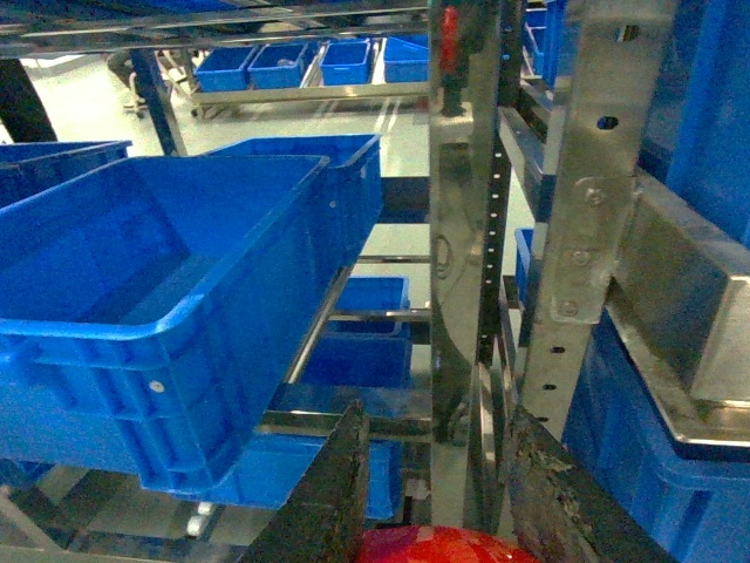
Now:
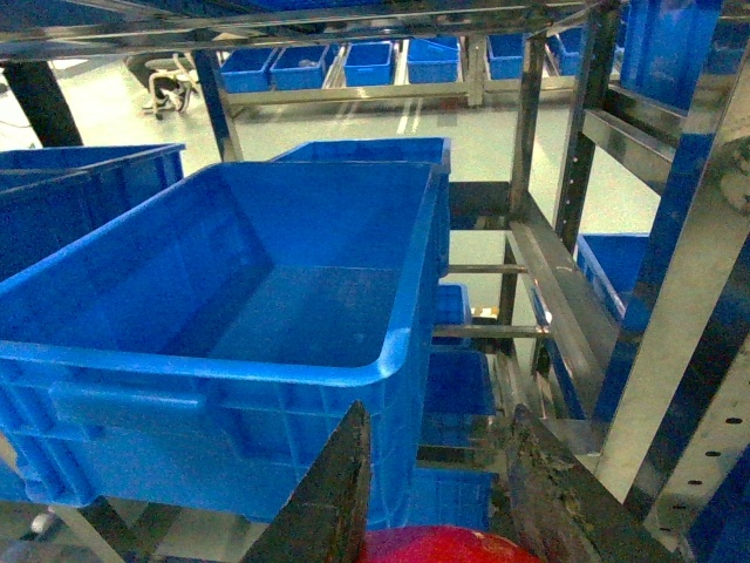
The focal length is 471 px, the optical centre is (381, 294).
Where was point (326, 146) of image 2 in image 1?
[264, 142]
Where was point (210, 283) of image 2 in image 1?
[123, 269]
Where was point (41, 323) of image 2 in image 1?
out of view
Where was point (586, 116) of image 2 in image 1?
[498, 114]
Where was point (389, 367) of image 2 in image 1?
[167, 325]
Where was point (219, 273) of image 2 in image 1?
[134, 261]
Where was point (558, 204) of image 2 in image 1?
[486, 198]
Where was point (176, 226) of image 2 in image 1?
[80, 215]
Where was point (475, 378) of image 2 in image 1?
[400, 364]
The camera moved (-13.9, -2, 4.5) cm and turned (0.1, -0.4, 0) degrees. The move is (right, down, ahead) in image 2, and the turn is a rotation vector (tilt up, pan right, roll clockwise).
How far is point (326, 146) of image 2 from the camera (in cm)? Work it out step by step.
Same point in image 1: (264, 142)
Lens distortion: small
With the camera's turn undone = (264, 142) rotated by (-0.1, 0.4, 0) degrees = (268, 143)
Parallax in x = 268 - 326 = -58 px
Pixels from centre = 268 - 381 = -113 px
Depth = (focal length * move right - pixels from centre * move ahead) / parallax = (471 * (-13.9) - (-113) * 4.5) / (-58) = (-6546.9 - (-508.5)) / (-58) = -6038.4 / (-58) = 104.1 cm
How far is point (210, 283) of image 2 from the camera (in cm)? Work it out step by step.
Same point in image 1: (123, 269)
Lens distortion: small
With the camera's turn undone = (123, 269) rotated by (-0.1, 0.4, 0) degrees = (127, 270)
Parallax in x = 127 - 210 = -83 px
Pixels from centre = 127 - 381 = -254 px
Depth = (focal length * move right - pixels from centre * move ahead) / parallax = (471 * (-13.9) - (-254) * 4.5) / (-83) = (-6546.9 - (-1143)) / (-83) = -5403.9 / (-83) = 65.1 cm
